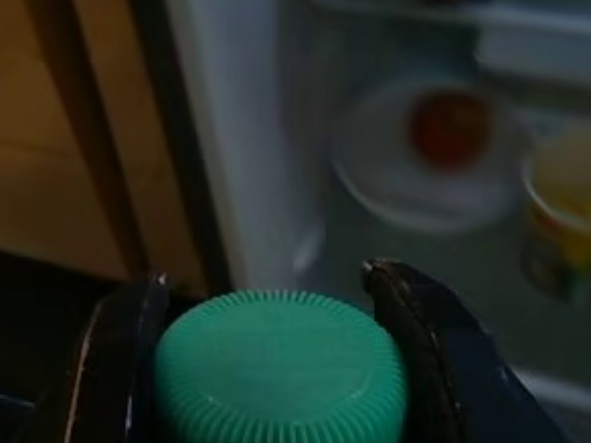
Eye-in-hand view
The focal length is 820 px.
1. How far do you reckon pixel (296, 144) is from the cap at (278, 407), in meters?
0.483 meters.
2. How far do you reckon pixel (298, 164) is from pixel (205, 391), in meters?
0.493 meters.
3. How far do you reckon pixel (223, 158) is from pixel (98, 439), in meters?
0.386 meters.
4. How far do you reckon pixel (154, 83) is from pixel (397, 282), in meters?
0.340 meters.
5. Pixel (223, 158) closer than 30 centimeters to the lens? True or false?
False.
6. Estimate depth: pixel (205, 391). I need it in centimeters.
8.2 centimeters.
